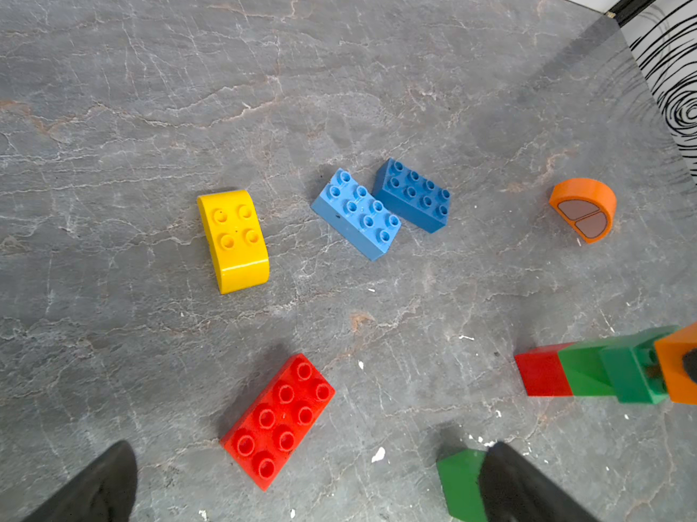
Q1. Up or down in the image to point at the small green brick at (460, 487)?
A1. Down

Q2. What distance along the pointing axis separates the jaws from the loose red oblong brick at (278, 419)?
A2. 7.7 cm

Q3. Should you shift left or right to be lined up with the loose red oblong brick at (278, 419)?
A3. Left

Q4. Along the gripper's pointing direction, how far is the fingertip plane from the small green brick at (460, 487)?
A4. 7.8 cm

